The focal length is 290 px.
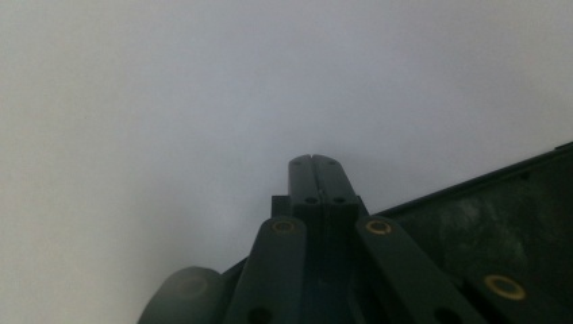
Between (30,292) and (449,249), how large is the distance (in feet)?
0.592

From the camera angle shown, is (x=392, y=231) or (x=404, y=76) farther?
(x=404, y=76)

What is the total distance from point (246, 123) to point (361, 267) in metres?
0.078

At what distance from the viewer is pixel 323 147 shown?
0.378 ft

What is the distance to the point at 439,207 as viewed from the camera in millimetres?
86

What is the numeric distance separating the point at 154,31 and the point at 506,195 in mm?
161

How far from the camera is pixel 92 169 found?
5.55 inches

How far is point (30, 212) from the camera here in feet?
0.479

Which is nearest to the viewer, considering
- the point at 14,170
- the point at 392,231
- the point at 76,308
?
the point at 392,231

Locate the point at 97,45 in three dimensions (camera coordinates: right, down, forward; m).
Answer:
(-0.098, -0.062, 0.153)

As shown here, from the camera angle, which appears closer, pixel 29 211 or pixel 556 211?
pixel 556 211

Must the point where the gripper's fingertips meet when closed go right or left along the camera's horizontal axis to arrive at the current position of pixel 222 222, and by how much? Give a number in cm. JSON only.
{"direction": "left", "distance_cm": 3.5}

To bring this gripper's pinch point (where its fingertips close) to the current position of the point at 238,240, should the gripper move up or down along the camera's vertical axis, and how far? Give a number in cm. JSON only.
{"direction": "down", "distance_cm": 2.3}

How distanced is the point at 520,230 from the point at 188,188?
0.384ft

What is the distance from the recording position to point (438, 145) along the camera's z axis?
10.5 centimetres

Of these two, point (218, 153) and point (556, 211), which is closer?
point (556, 211)

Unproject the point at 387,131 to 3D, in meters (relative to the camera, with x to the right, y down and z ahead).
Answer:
(0.038, -0.012, 0.110)

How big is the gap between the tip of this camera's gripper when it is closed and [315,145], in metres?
0.016

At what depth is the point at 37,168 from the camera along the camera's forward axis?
0.490 ft

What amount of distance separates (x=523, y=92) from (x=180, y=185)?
13.6 cm

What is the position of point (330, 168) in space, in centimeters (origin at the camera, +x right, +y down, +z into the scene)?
(1.4, 0.2, 8.9)

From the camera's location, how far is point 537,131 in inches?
3.87

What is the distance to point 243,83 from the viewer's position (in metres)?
0.128

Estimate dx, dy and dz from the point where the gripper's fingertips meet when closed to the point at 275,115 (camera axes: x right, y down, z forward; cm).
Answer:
(-1.3, -2.8, 1.0)

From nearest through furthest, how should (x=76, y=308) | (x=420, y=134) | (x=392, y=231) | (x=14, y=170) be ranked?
(x=392, y=231), (x=420, y=134), (x=76, y=308), (x=14, y=170)

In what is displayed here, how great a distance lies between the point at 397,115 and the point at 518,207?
0.156 feet

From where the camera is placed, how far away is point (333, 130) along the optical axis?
115 mm
